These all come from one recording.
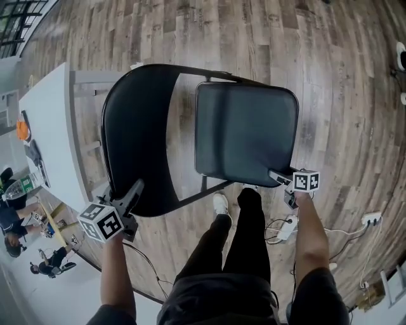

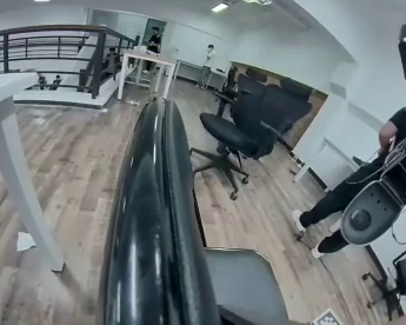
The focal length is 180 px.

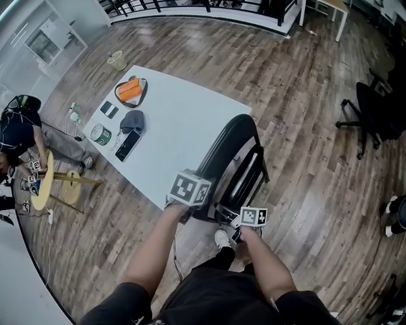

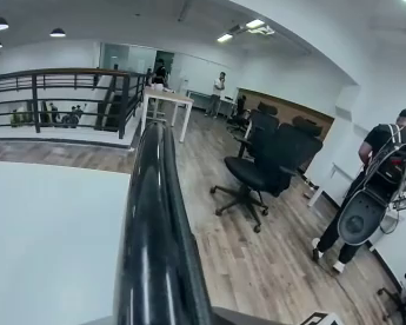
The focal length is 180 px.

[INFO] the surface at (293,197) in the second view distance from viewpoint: 2.09 meters
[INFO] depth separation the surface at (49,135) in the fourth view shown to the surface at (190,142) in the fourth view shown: 1.28 meters
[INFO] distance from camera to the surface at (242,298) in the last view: 0.92 meters
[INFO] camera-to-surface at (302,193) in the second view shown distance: 2.33 meters
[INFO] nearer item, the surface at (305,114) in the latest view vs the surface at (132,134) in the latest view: The surface at (132,134) in the latest view
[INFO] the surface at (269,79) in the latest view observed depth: 5.67 meters
